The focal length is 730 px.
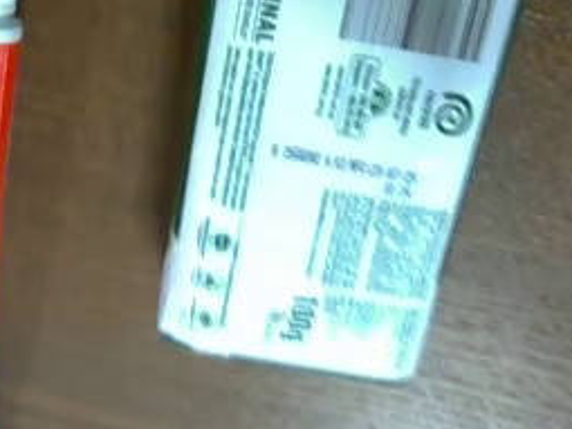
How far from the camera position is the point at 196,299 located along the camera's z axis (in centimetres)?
14.8

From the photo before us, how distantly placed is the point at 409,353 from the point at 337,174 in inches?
1.66

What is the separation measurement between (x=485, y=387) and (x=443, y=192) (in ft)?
0.23

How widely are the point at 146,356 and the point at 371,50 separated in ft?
0.33

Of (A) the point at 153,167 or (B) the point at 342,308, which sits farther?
(A) the point at 153,167

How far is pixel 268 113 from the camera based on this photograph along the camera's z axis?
0.13m

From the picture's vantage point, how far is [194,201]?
0.14 m

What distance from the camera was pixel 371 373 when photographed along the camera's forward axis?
0.15m

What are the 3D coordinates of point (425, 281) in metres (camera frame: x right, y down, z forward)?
(0.027, 0.013, 0.146)

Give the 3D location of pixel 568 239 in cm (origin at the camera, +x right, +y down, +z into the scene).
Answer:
(6.4, 0.6, 17.3)

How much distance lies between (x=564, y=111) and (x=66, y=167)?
0.369 ft

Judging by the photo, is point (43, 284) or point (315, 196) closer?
point (315, 196)

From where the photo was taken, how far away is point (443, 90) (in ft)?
0.43

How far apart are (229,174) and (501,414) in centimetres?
10.0

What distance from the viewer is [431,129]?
0.442 feet

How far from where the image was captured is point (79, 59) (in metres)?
0.16

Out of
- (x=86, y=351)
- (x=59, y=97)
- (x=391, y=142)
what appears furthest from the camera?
(x=86, y=351)

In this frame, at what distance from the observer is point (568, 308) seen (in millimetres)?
179

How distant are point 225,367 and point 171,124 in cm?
6.4

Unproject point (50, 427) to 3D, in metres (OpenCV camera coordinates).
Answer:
(-0.064, 0.057, 0.193)

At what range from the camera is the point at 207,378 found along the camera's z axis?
0.613ft

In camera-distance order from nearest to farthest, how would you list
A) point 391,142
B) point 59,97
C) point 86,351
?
point 391,142
point 59,97
point 86,351
